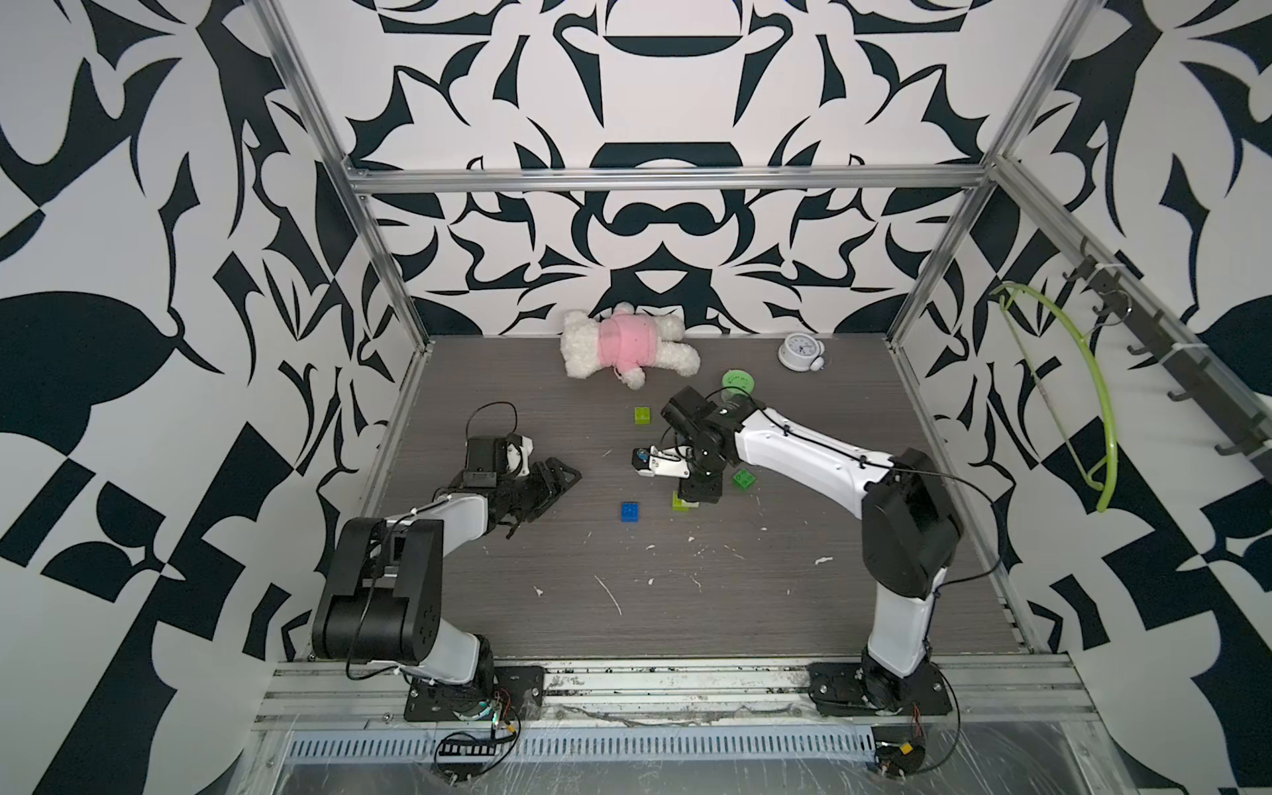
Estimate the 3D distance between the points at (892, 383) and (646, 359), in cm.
59.2
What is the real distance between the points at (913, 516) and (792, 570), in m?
0.397
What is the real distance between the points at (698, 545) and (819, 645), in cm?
24.4
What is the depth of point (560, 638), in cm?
81.5
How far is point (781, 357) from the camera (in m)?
1.175
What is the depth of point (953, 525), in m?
0.522
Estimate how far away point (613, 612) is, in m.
0.835
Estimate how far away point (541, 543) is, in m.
0.906
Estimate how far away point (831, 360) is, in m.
1.163
